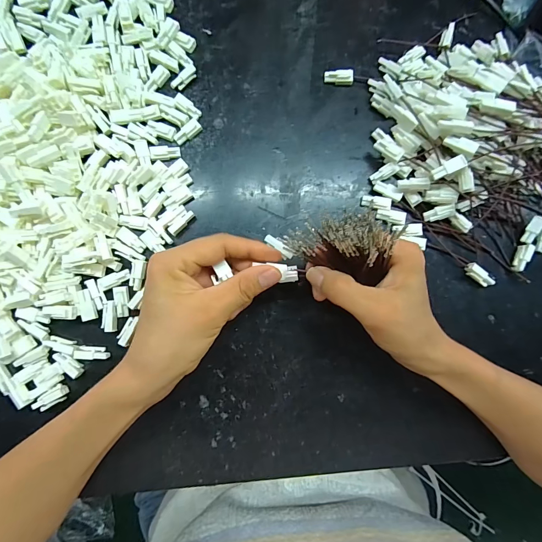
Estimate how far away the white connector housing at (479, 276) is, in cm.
29.1
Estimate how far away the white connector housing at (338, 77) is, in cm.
29.7
